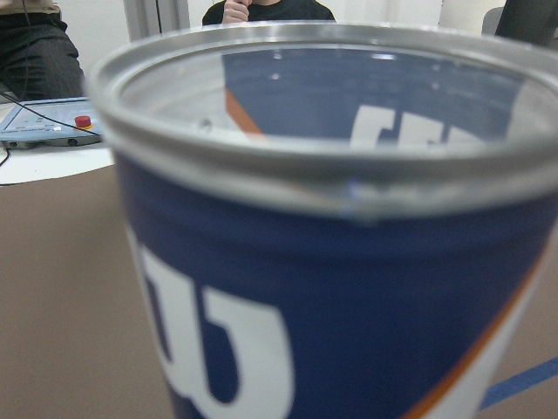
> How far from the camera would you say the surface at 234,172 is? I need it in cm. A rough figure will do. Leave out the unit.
12
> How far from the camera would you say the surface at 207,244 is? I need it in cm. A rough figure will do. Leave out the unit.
12
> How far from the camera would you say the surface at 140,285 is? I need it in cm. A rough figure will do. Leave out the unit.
32
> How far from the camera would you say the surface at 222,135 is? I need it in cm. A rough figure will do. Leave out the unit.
12
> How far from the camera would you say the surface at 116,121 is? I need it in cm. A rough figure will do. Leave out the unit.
15
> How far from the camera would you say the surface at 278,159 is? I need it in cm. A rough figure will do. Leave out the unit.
12
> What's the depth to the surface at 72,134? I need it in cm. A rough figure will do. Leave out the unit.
78
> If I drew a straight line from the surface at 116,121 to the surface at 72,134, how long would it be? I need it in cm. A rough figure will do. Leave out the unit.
72
